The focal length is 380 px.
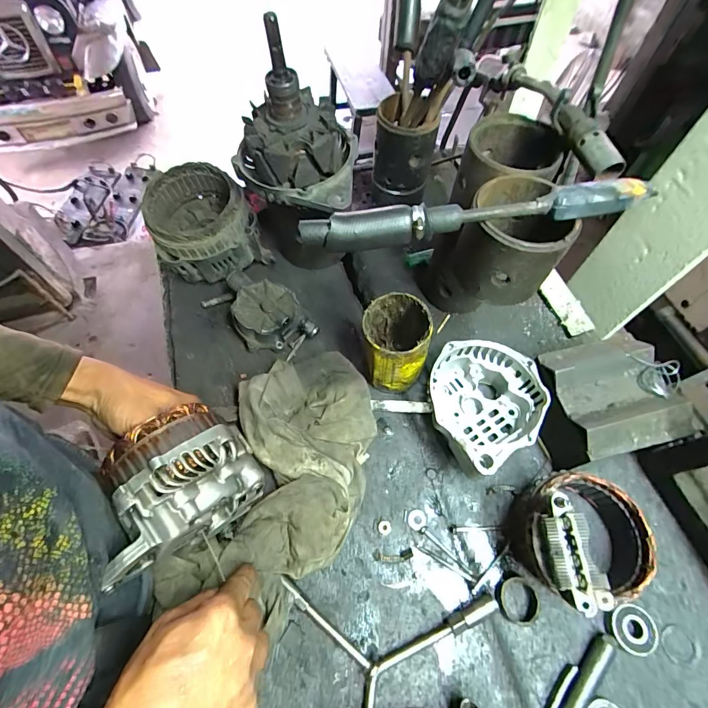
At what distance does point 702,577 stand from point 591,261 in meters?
0.475

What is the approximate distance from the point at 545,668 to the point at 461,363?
307 millimetres

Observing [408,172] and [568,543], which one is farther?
[408,172]

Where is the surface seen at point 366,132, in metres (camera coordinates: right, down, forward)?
(0.083, -1.446, 2.497)

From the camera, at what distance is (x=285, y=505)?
37.8cm

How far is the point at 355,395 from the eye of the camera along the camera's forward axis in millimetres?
445

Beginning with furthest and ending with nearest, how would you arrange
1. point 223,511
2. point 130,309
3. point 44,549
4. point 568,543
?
point 130,309 > point 223,511 > point 568,543 > point 44,549

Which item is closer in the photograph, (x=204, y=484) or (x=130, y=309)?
(x=204, y=484)

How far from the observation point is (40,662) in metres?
0.238

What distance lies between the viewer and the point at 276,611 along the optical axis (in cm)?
35.5

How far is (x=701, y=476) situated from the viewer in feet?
1.282

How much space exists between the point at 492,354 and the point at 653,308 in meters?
0.457

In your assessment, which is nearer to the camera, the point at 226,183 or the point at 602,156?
the point at 602,156

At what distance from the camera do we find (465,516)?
420 mm

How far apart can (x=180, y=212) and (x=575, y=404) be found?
1.930 ft

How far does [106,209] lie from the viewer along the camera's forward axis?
6.079 feet

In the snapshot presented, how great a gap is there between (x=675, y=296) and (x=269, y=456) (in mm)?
915

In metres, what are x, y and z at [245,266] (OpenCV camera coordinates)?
(-0.166, -0.133, 0.585)

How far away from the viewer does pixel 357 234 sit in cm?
29.4

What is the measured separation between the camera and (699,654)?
14.29 inches

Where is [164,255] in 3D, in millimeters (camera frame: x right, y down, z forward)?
(-257, -133, 520)

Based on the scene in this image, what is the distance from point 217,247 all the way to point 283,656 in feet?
1.527

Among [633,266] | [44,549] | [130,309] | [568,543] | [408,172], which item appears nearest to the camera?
[44,549]
